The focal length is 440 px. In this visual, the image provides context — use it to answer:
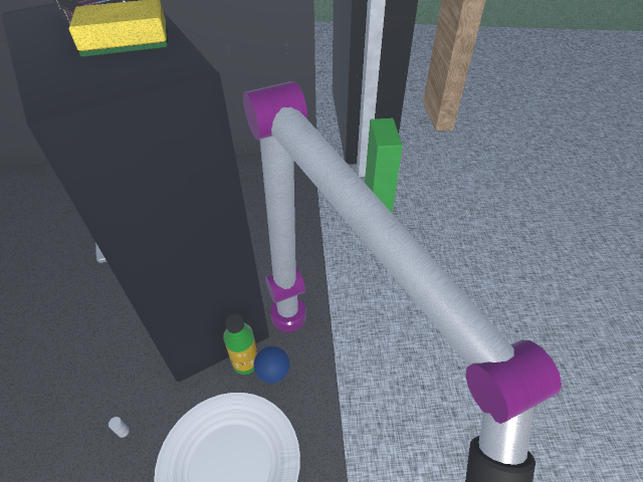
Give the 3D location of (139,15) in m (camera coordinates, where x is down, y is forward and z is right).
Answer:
(-0.257, 0.501, -0.208)

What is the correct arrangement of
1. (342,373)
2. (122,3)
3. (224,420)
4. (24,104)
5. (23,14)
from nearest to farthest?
1. (24,104)
2. (122,3)
3. (23,14)
4. (224,420)
5. (342,373)

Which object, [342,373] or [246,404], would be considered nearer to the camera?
[246,404]

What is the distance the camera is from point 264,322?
2.771 feet

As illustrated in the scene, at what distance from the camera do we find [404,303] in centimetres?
175.8

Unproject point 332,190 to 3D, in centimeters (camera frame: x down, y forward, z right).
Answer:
(-5.3, 46.1, 1.1)

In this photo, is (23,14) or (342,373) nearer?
(23,14)

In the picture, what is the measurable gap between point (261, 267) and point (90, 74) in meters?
0.595

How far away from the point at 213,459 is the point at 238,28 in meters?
0.912

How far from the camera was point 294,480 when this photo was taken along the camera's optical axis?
690 millimetres

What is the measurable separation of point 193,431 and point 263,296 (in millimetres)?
302

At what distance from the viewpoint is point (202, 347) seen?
79.2 centimetres

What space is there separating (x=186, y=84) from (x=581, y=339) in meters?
1.708

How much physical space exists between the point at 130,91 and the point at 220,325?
1.460 ft

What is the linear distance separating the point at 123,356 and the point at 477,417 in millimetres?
1140

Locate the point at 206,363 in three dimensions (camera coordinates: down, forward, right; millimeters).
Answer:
(231, 831, -217)

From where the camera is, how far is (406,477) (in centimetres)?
133.5

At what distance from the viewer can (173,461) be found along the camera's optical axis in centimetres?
71.9

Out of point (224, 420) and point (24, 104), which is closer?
point (24, 104)

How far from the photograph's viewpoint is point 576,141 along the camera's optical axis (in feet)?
8.155

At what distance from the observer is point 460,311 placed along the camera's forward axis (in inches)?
15.97

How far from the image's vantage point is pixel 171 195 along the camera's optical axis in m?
0.544

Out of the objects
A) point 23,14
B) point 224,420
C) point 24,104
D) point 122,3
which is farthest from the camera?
point 224,420
